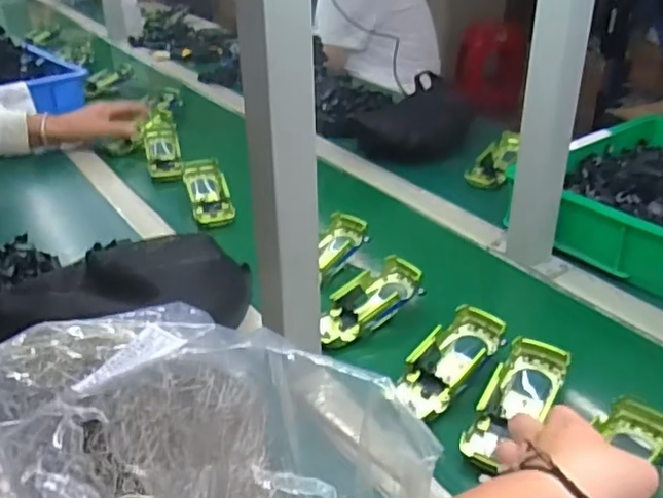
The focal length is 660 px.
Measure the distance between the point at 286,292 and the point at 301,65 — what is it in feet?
0.614

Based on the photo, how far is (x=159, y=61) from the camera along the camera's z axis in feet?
5.612

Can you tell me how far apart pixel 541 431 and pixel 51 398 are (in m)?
0.337

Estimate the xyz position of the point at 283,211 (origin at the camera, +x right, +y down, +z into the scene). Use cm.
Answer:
(-3.8, -3.0, 52.1)

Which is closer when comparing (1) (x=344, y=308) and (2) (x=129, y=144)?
(1) (x=344, y=308)

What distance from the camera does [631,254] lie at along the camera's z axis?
2.384 feet

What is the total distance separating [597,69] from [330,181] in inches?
68.35

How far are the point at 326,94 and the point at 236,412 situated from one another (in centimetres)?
89.1

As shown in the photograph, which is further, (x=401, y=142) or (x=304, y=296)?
(x=401, y=142)

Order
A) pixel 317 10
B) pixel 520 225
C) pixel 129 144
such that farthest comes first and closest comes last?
pixel 317 10
pixel 129 144
pixel 520 225

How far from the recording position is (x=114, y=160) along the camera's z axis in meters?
1.143

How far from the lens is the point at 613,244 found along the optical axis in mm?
738

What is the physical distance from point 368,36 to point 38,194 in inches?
34.02

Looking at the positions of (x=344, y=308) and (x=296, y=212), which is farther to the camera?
(x=344, y=308)

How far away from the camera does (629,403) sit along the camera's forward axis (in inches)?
21.60

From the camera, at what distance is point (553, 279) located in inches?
30.02

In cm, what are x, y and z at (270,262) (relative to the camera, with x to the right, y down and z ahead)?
(-5.0, 1.1, 54.2)

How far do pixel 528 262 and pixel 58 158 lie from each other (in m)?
0.847

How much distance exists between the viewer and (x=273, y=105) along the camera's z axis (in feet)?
1.575

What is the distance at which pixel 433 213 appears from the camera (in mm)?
919

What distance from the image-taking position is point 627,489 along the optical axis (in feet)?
1.198

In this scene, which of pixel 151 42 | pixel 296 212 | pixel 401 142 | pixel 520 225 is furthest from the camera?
pixel 151 42

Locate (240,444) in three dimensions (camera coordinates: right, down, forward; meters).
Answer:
(-0.072, 0.154, 0.517)
